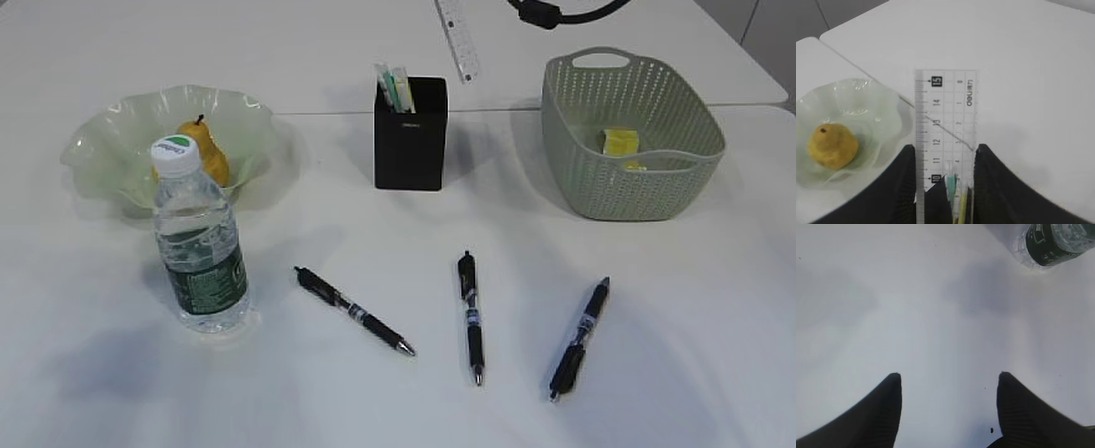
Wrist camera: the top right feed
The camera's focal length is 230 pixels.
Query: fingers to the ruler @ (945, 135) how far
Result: 1.1 centimetres
